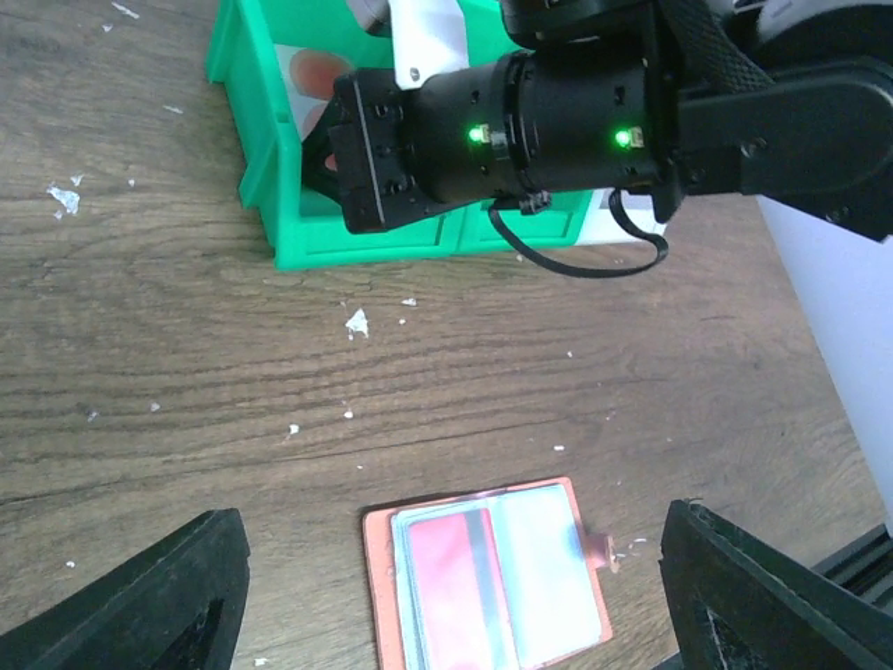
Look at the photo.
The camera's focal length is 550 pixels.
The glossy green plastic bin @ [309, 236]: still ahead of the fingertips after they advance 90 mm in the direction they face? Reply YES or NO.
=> YES.
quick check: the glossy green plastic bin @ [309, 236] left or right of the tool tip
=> left
